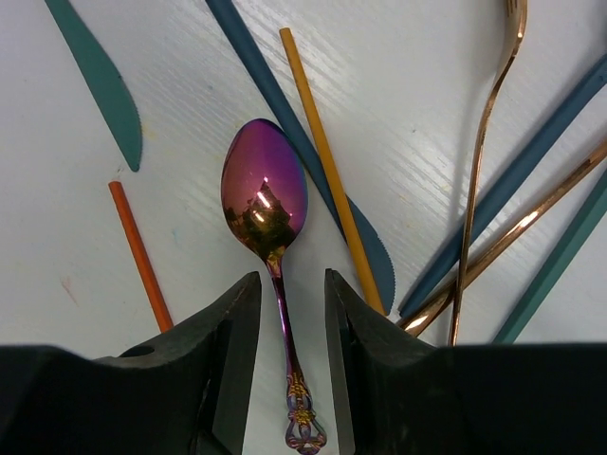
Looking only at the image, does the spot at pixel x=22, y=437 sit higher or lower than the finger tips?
Lower.
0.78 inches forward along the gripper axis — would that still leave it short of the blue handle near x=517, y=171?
Yes.
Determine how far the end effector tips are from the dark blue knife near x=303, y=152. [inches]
2.0 inches.
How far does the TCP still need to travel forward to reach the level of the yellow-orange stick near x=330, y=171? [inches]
1.3 inches.
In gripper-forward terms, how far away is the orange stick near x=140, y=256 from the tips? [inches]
0.6 inches.
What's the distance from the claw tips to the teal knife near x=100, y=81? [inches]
4.3 inches.
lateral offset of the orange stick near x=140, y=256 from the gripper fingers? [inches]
2.6 inches to the left.
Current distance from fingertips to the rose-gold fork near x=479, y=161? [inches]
3.4 inches.
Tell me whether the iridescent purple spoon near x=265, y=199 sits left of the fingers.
Yes.
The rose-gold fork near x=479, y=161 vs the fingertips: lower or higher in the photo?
Higher.
